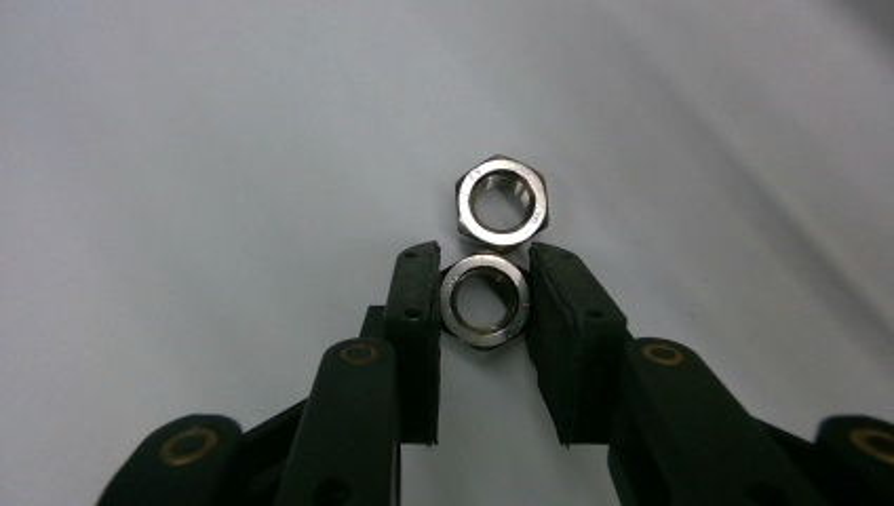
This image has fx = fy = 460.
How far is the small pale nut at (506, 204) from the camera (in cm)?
10.6
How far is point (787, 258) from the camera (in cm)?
11.1
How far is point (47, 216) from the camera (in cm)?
12.1
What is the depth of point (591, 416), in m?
0.074
